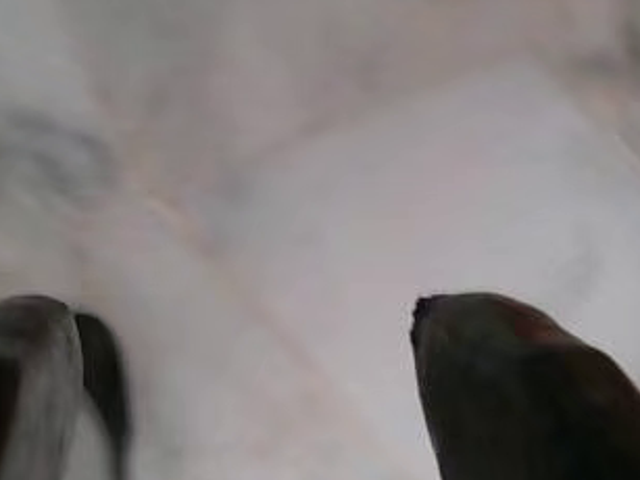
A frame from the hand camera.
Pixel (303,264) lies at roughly 640 millimeters from the camera.
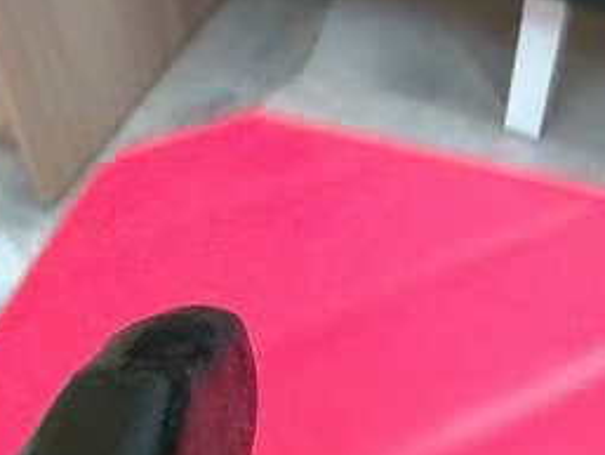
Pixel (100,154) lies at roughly 926 millimeters from the camera.
